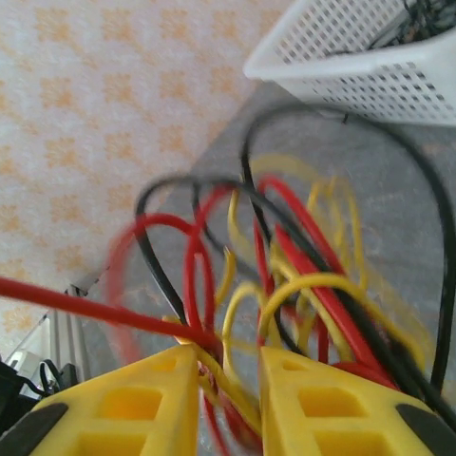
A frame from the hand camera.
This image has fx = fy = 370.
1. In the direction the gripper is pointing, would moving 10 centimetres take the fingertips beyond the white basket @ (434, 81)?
No.
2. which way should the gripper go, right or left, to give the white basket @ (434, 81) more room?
Left.
